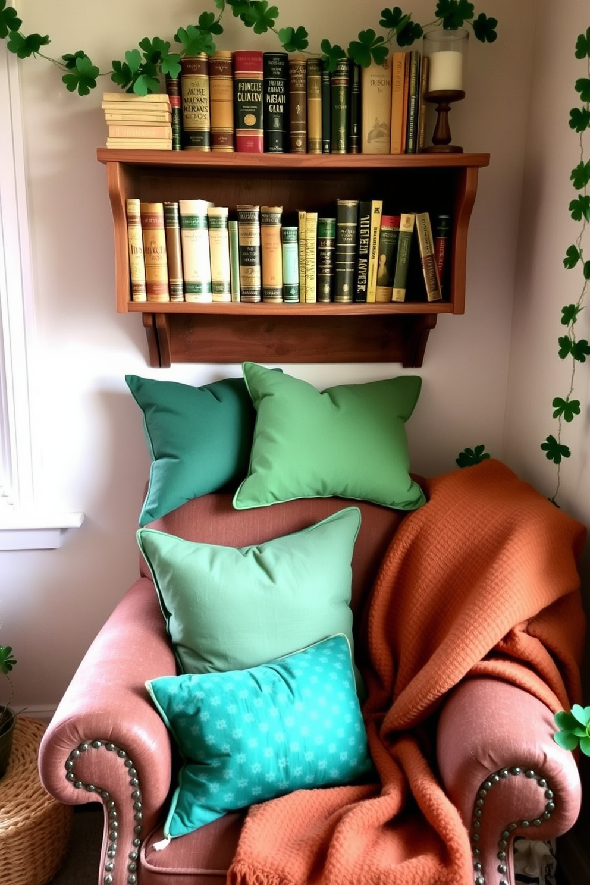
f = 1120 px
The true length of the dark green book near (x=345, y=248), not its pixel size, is 0.7 ft.
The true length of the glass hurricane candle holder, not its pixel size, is 0.9 ft.
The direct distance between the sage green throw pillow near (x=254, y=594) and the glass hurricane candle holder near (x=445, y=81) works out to 3.8 ft.
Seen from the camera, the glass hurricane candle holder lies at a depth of 7.8 ft.
